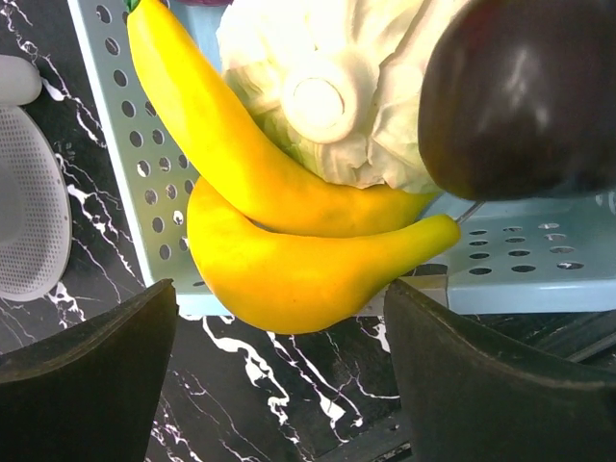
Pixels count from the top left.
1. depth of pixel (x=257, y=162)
approx. 15.3 centimetres
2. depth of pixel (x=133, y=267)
approx. 32.2 centimetres
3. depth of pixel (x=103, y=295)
approx. 34.3 centimetres
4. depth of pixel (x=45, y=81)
approx. 30.7 centimetres
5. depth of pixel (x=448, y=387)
approx. 9.2 centimetres
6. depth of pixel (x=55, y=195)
approx. 32.9 centimetres
